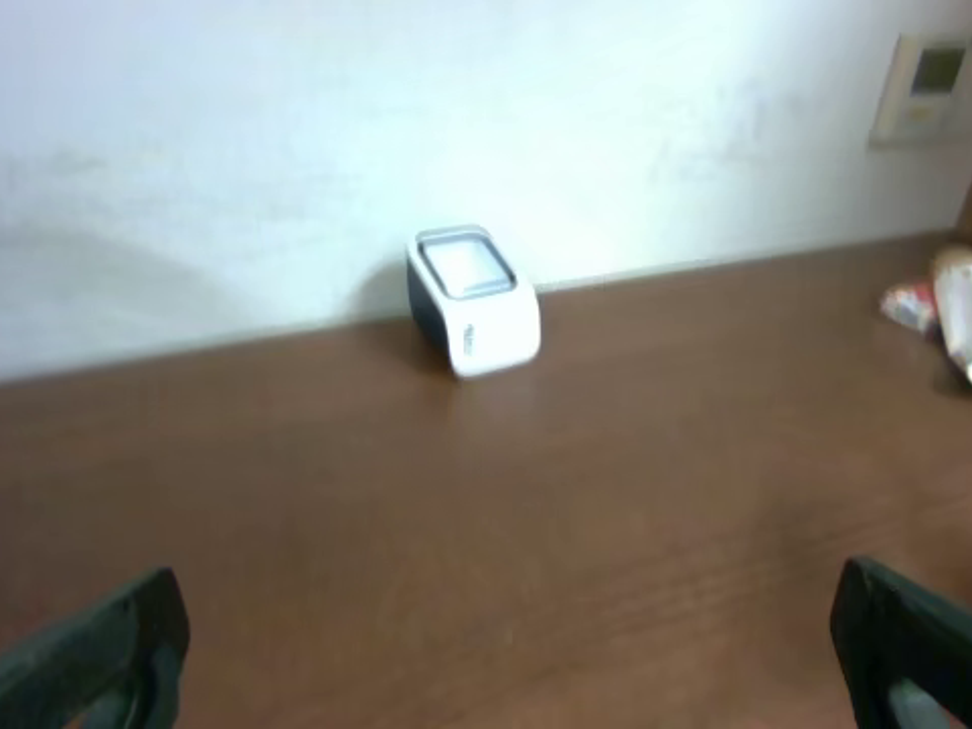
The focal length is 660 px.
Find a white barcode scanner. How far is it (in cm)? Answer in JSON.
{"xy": [474, 304], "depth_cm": 56.1}
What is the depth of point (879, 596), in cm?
8.3
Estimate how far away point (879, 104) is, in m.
0.818
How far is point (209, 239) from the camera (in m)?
0.569
